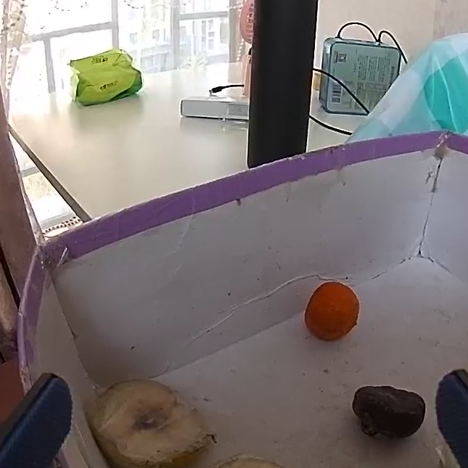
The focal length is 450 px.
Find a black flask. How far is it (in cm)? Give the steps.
Pixel: (281, 68)
Edge pixels: (250, 68), (312, 71)
Span in pixels = sqrt((312 - 250)^2 + (71 - 68)^2) = 62 px
Actual span: about 6.3 cm
Depth = focal length * actual span / span in pixels = 450 * 6.3 / 62 = 45.7 cm
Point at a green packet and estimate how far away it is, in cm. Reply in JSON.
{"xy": [104, 78], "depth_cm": 74.1}
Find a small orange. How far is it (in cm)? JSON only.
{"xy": [331, 310], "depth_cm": 28.7}
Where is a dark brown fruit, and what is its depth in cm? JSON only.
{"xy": [388, 411], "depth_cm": 22.4}
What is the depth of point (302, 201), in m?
0.284
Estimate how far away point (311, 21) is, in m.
0.408
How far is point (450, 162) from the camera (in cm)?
32.7
